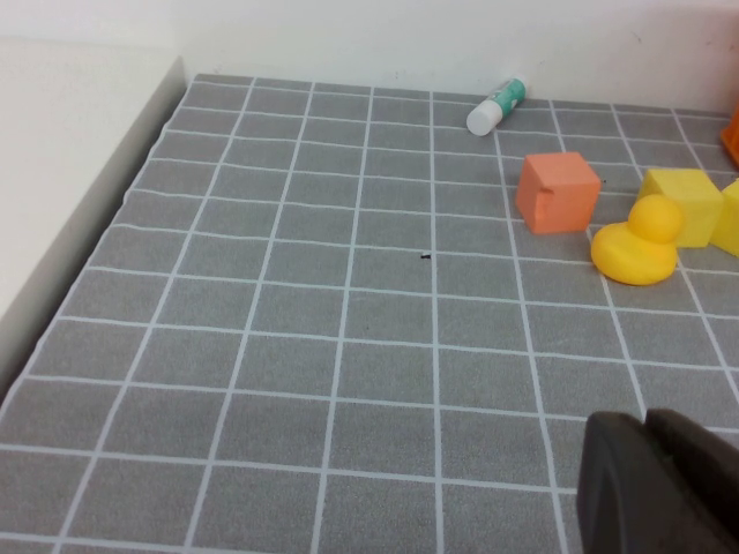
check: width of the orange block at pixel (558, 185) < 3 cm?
No
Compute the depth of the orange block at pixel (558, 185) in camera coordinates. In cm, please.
42.0 cm
